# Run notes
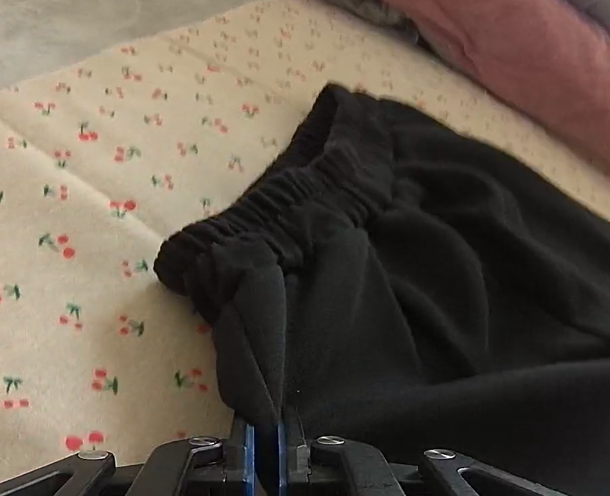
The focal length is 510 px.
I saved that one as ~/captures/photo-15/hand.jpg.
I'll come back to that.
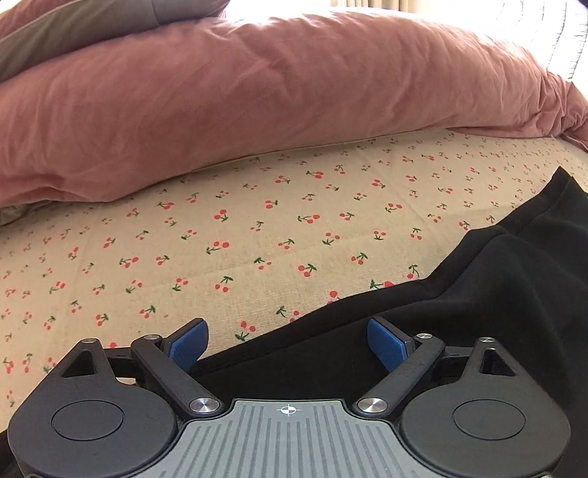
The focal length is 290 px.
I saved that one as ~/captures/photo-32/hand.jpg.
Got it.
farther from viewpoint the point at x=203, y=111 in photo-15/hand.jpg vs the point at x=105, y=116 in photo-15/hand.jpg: point at x=203, y=111 in photo-15/hand.jpg
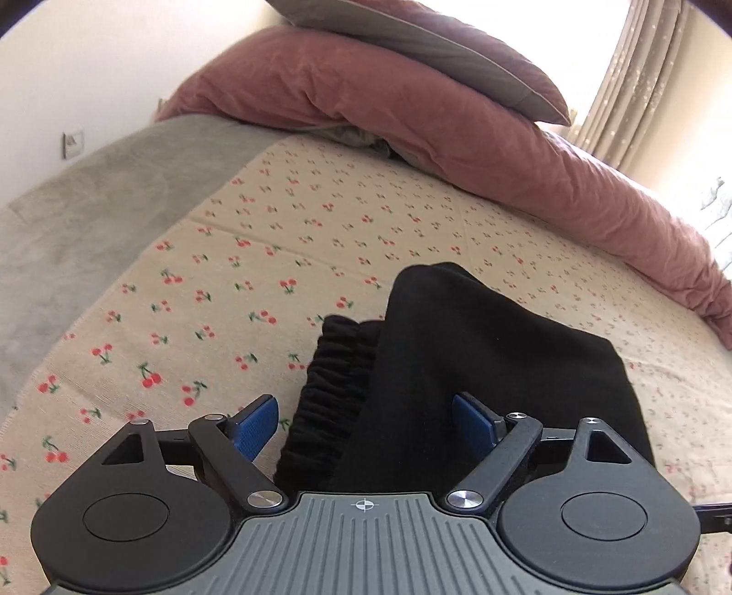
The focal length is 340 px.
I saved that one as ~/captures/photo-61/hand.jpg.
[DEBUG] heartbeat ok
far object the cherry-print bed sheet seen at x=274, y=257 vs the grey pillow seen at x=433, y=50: grey pillow
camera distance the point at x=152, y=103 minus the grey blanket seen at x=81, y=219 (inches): 27.0
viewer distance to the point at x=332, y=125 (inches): 20.8
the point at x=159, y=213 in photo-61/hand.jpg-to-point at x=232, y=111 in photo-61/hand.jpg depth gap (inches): 8.5
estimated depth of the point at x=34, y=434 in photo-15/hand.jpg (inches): 5.9
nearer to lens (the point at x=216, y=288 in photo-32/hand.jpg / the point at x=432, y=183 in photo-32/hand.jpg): point at x=216, y=288 in photo-32/hand.jpg
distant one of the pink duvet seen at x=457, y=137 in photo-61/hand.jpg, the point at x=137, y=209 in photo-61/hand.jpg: pink duvet seen at x=457, y=137 in photo-61/hand.jpg
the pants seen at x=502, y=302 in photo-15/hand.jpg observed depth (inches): 11.0
